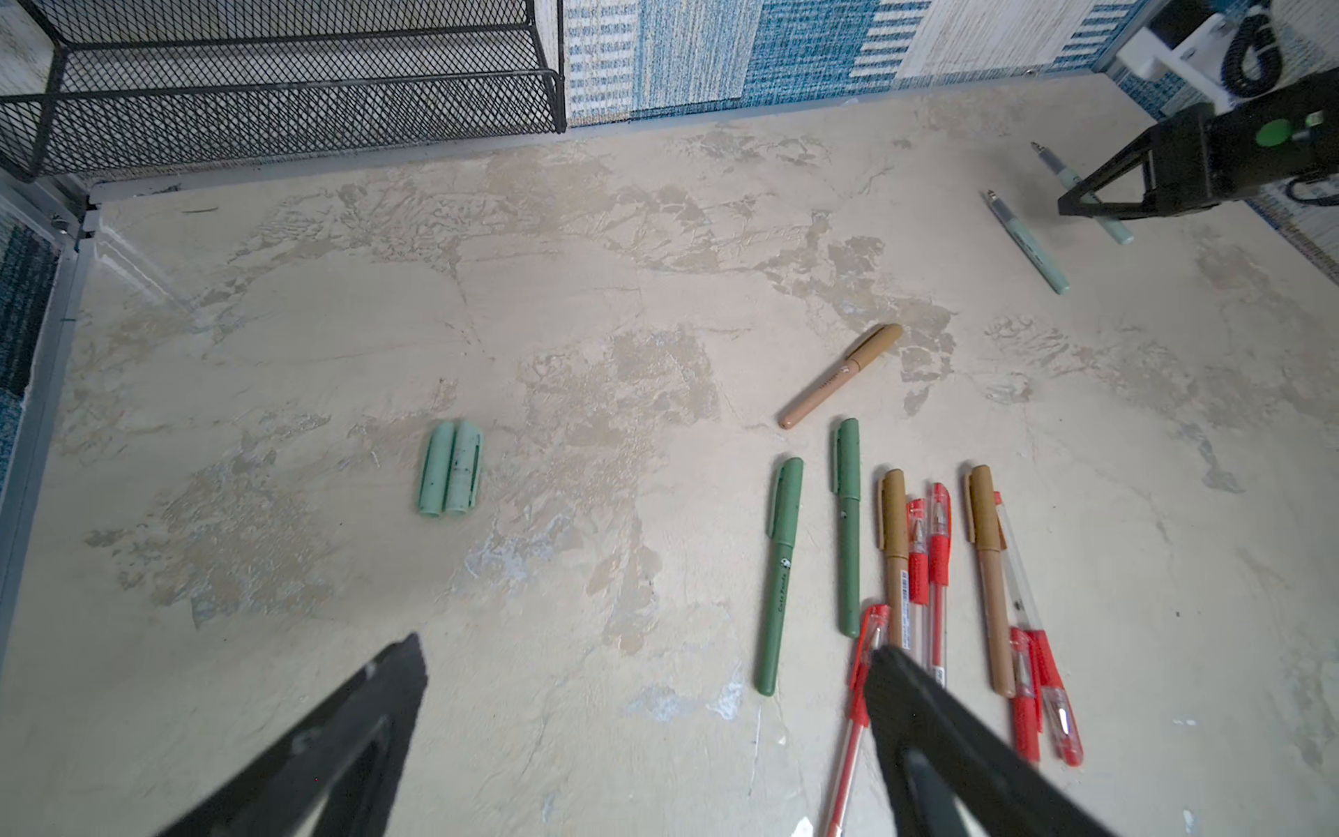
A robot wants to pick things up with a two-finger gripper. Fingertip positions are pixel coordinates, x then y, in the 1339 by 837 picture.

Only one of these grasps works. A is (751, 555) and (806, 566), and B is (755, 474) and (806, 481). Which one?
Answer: A

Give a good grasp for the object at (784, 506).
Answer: [[753, 561], [802, 575]]

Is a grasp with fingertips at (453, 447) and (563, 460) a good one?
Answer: No

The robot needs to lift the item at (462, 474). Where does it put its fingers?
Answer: [[407, 468], [494, 473]]

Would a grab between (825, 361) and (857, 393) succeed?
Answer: Yes

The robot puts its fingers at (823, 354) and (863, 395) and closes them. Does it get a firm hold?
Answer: Yes

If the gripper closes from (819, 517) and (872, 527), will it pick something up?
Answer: Yes

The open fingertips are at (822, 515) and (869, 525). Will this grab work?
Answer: Yes

